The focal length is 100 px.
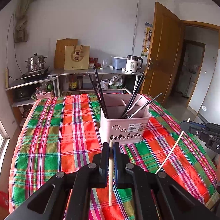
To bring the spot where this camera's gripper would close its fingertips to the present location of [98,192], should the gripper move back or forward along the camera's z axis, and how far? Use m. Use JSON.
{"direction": "forward", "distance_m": 0.065}

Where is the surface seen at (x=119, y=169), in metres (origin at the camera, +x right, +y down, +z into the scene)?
(0.007, 0.046, 0.072)

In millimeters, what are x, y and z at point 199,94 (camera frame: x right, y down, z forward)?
(2364, -466, 1967)

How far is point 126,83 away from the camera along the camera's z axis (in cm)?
171.1

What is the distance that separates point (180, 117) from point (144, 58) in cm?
147.5

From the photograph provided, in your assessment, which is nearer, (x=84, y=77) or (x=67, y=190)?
(x=67, y=190)

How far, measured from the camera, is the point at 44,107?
0.465m

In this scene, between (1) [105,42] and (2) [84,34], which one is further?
(1) [105,42]

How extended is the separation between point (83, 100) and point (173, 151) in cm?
49.8

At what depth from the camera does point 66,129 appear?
14.38 inches

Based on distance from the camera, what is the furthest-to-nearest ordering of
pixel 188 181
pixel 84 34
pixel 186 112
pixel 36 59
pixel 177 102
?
1. pixel 177 102
2. pixel 186 112
3. pixel 84 34
4. pixel 36 59
5. pixel 188 181

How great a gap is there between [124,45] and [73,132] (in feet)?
5.320

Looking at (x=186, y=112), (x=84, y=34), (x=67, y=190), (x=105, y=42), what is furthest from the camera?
(x=186, y=112)

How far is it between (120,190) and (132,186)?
0.204 meters

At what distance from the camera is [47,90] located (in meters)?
1.053

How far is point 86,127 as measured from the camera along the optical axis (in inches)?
15.03

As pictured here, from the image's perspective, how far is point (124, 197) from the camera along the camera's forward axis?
185 millimetres

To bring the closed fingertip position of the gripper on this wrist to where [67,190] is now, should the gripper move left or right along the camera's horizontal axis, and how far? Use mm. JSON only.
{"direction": "left", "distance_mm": 35}

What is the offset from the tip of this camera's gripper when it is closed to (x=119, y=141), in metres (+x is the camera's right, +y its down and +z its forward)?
(0.029, 0.059, 0.204)

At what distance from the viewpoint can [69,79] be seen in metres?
1.359

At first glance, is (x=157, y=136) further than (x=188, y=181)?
Yes

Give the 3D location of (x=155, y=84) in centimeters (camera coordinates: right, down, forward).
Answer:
(72.4, -41.7, 152.6)

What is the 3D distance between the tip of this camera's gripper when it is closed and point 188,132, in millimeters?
144

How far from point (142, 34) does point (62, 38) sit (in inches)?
50.24

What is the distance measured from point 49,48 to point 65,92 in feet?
2.423

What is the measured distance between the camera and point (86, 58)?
3.874 ft

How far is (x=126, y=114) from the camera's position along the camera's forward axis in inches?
12.23
